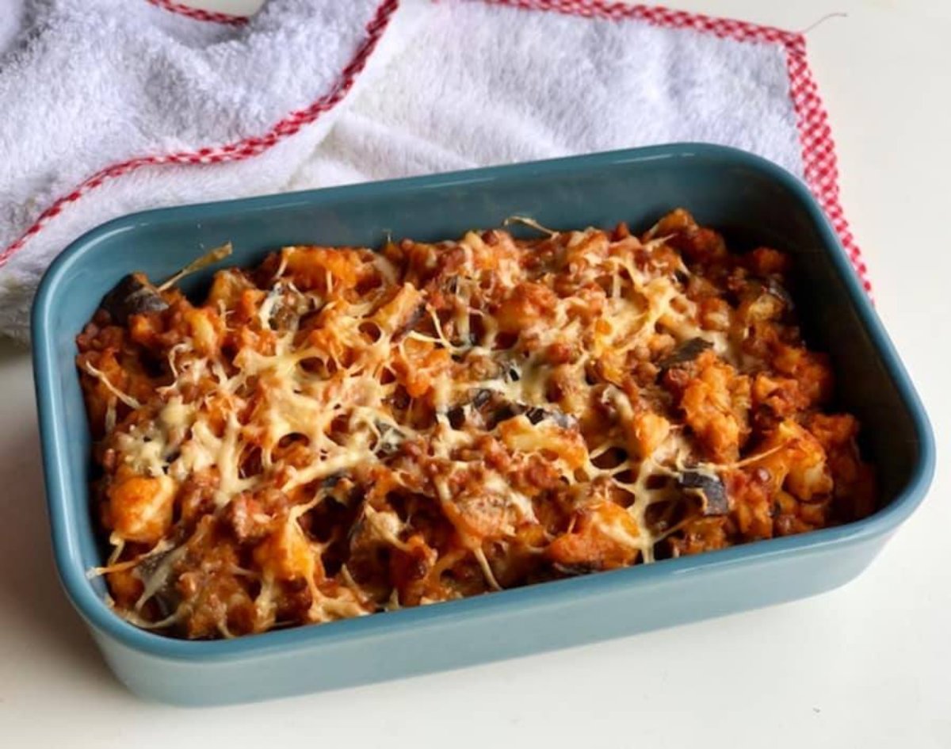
What's the straight distance from the eggplant chunk at <132, 299> over to the spot at pixel <389, 437>? Give it in metres.

0.097m

Depth reading at the spot at pixel <389, 437>? Give it in metres.

0.635m

Give me the range from the camera to the eggplant chunk at <132, 299>. Give it in metres.

0.667m

